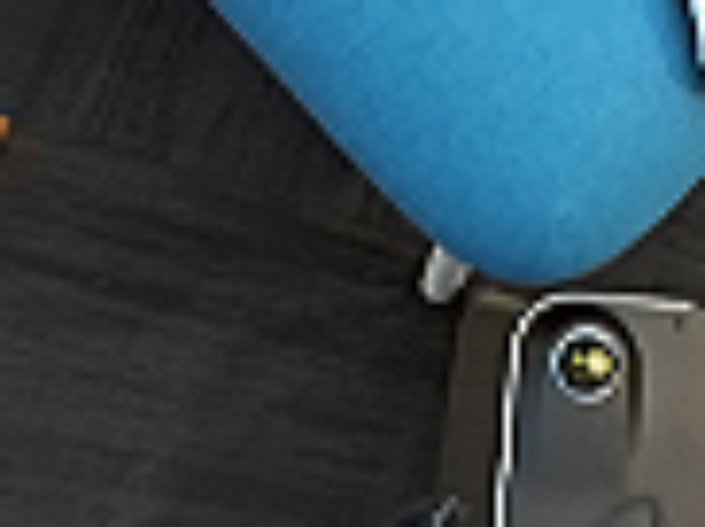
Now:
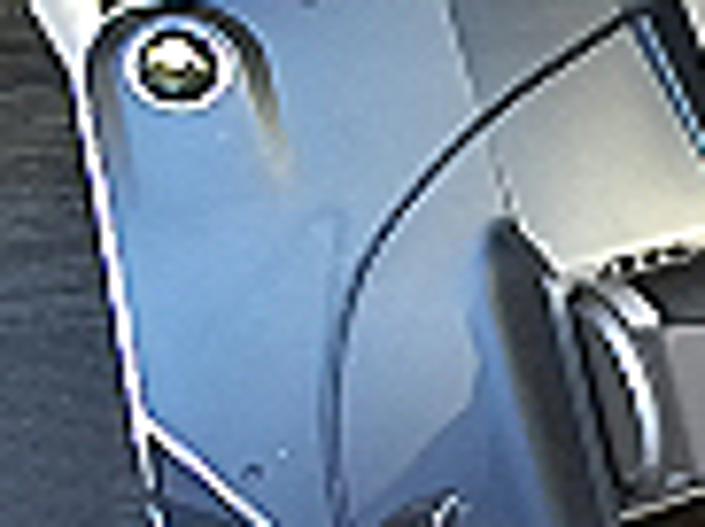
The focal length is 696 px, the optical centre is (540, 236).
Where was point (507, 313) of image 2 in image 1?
out of view
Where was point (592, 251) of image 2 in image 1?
out of view
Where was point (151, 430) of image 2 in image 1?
out of view
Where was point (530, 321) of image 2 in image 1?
out of view
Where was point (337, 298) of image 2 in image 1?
out of view
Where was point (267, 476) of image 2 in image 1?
out of view
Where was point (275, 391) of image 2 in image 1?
out of view
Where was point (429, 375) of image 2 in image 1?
out of view
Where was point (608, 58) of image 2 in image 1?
out of view
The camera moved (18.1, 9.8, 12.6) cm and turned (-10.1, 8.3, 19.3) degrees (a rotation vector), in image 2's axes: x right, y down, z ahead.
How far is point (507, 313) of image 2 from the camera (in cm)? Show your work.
Match in image 1: out of view, so can't triangulate
Depth: about 41.6 cm
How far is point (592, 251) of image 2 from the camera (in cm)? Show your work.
Match in image 1: out of view, so can't triangulate
Depth: about 48.5 cm
